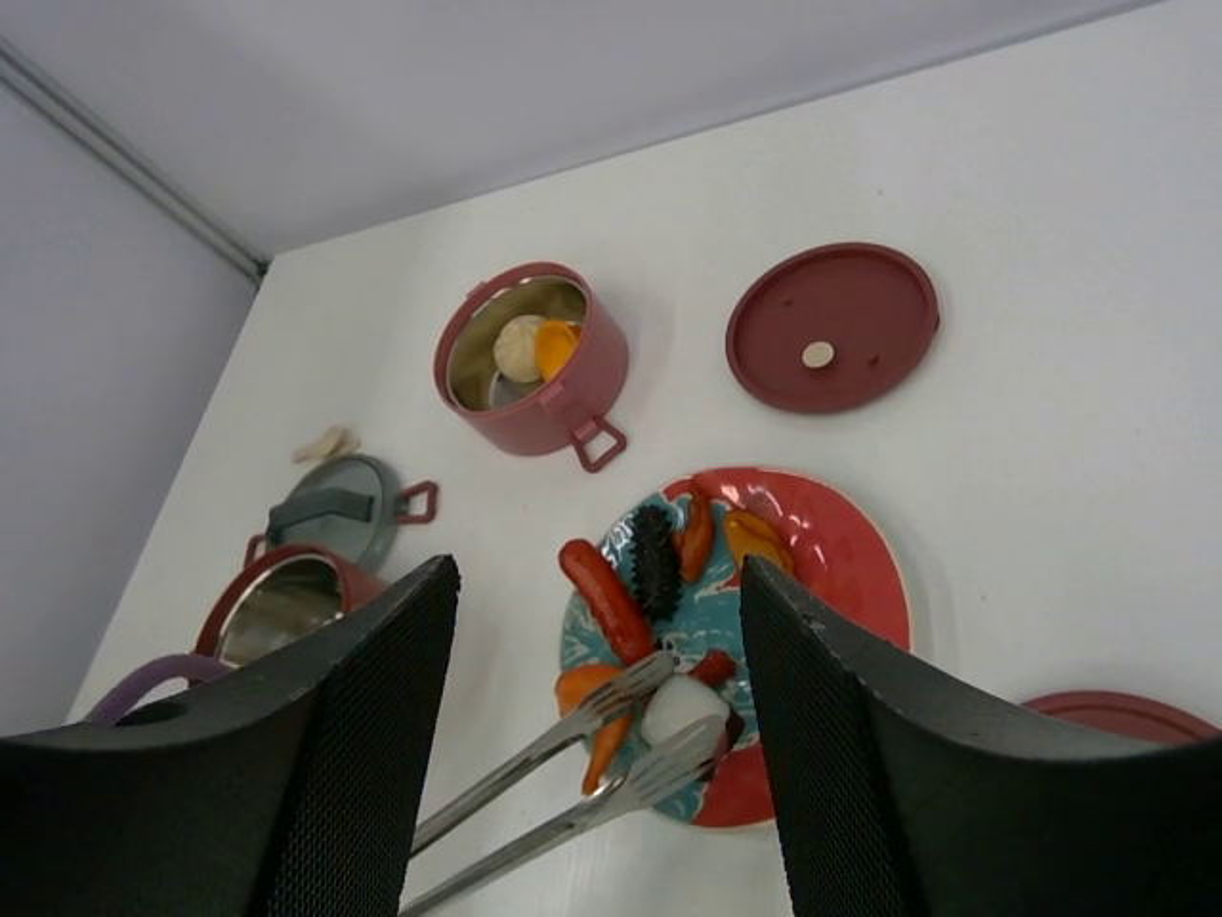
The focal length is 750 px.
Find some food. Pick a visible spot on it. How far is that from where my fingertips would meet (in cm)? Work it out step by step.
Where the fingertips would meet: at (591, 566), depth ≈ 14.9 cm
Food: at (613, 606), depth ≈ 45.9 cm
Ahead = object depth - fingertip depth = 45.9 - 14.9 = 31.0 cm
Right of the fingertips ≈ 0.6 cm
Down from the fingertips ≈ 6.6 cm
Total distance = sqrt(ahead^2 + right^2 + down^2) = sqrt(31.0^2 + 0.6^2 + 6.6^2) = 31.7 cm
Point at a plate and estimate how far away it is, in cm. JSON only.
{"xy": [842, 558], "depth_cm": 42.9}
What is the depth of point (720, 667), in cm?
43.0
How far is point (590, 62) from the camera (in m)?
0.678
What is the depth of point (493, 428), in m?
0.573
